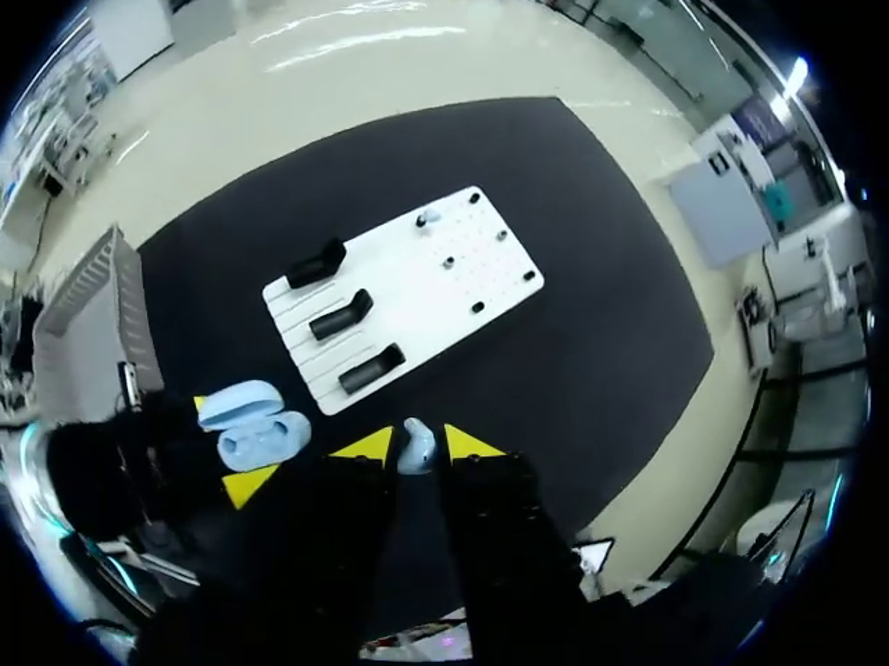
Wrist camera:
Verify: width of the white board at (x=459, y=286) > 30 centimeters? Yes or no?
No
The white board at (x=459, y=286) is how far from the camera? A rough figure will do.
32 centimeters or so.
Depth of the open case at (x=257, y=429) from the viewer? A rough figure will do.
Approximately 12 centimeters.
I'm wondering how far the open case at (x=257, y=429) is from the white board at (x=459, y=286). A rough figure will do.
roughly 25 centimeters
